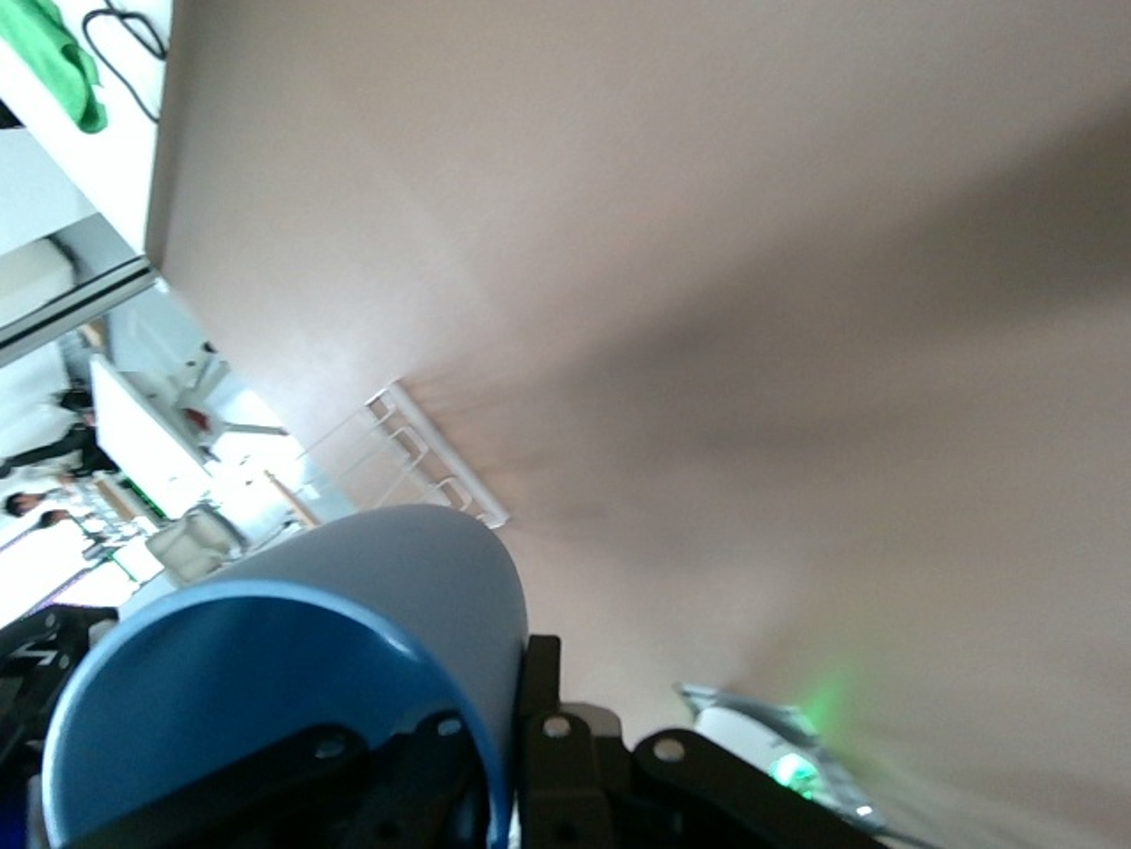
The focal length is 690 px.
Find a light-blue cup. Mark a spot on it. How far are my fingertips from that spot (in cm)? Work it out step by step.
Where the fingertips would meet: at (524, 676), depth ≈ 16.4 cm
Light-blue cup: at (382, 619), depth ≈ 10.8 cm
Forward = object depth - fingertip depth = 10.8 - 16.4 = -5.6 cm
Right of the fingertips ≈ -1.9 cm
Down from the fingertips ≈ -2.9 cm
Straight-line distance = √(forward² + right² + down²) = √((-5.6)² + (-1.9)² + (-2.9)²) = 6.6 cm
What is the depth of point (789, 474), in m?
0.515
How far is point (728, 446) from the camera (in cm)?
53.6
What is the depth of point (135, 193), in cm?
96.7
